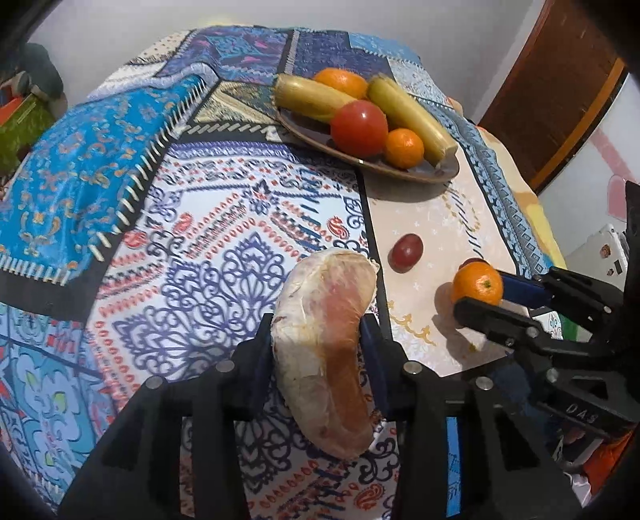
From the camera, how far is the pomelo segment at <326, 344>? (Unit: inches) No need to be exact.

4 in.

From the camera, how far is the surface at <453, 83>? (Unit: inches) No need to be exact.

52 in.

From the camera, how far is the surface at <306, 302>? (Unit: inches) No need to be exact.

4 in.

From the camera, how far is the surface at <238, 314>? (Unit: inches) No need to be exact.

5 in.

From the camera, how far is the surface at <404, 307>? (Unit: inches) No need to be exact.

6 in.

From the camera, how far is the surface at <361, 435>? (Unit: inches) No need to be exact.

3 in.

